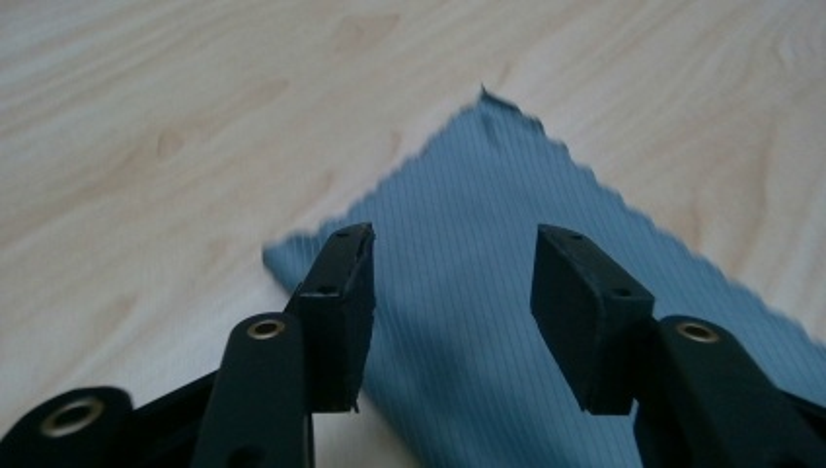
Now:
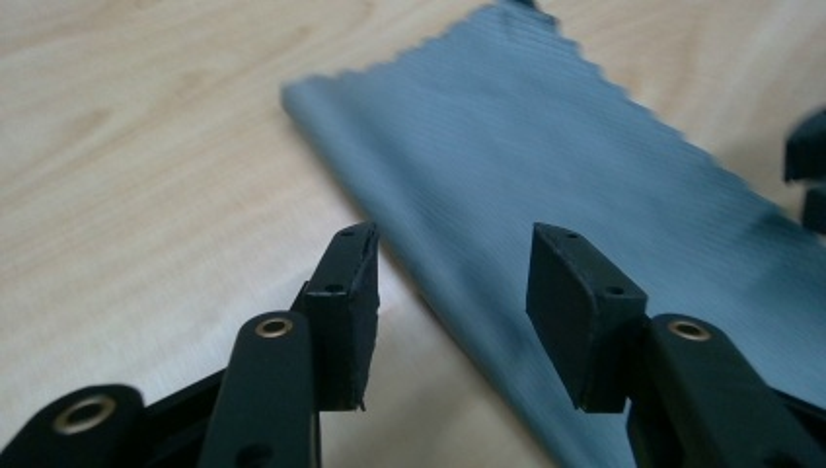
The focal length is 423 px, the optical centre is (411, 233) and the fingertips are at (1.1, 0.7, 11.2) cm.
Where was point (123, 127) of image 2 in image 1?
[149, 319]
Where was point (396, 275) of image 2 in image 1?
out of view
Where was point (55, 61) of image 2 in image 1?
[82, 233]
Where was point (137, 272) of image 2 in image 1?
out of view
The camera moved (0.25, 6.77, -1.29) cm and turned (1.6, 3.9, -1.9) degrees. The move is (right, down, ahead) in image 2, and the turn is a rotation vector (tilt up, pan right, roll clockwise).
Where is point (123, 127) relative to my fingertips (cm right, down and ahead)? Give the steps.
In image 1: (149, 319)
Lens distortion: small
With the camera's turn undone = (149, 319) rotated by (-1.6, -3.9, 1.9) degrees = (102, 326)
Shift in y = 326 - 127 = 199 px
Pixels from centre = 326 - 233 = 93 px
Depth = (focal length * move down - pixels from centre * move ahead) / shift = (423 * 6.77 - 93 * (-1.29)) / 199 = (2863.71 - (-119.97)) / 199 = 2983.68 / 199 = 15.0 cm
Right of the camera = (x - centre x) * depth / focal length = (123 - 411) * 15.0 / 423 = -10.2 cm
Down from the camera = (y - centre y) * depth / focal length = (127 - 233) * 15.0 / 423 = -3.8 cm
Offset = (right, down, depth) - fingertips = (-10.2, -3.8, 15.0) - (1.1, 0.7, 11.2) = (-11.3, -4.5, 3.8) cm
Would closing now pinch that exact spot? no
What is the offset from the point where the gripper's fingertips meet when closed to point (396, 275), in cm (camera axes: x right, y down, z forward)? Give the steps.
In image 1: out of view, so can't triangulate
Estimated depth ~ 12.6 cm
Right of the camera = (x - centre x) * depth / focal length = (396 - 411) * 12.6 / 423 = -0.4 cm
Down from the camera = (y - centre y) * depth / focal length = (275 - 233) * 12.6 / 423 = 1.3 cm
Offset = (right, down, depth) - fingertips = (-0.4, 1.3, 12.6) - (1.1, 0.7, 11.2) = (-1.5, 0.6, 1.4) cm
Would closing now pinch that exact spot? maybe
